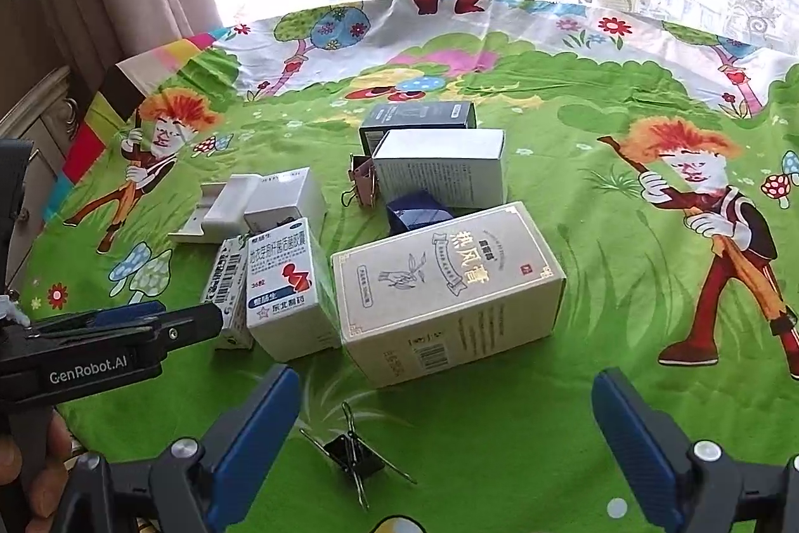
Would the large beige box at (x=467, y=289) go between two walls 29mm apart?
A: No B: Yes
A

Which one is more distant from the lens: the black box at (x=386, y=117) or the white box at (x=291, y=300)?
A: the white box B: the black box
B

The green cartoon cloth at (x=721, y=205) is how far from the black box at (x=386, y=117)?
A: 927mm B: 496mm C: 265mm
C

